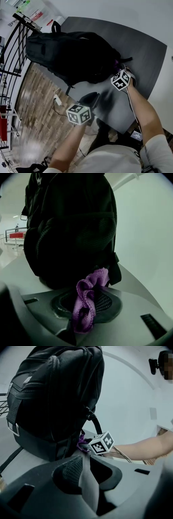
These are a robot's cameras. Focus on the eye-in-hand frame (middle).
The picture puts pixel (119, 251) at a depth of 49.7 cm.
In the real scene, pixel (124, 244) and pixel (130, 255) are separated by 14.2 cm, point to point.
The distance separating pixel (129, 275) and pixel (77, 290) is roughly 43.0 cm.
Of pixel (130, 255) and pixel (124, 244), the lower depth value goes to pixel (130, 255).
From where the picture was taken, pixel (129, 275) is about 31.5 cm away.
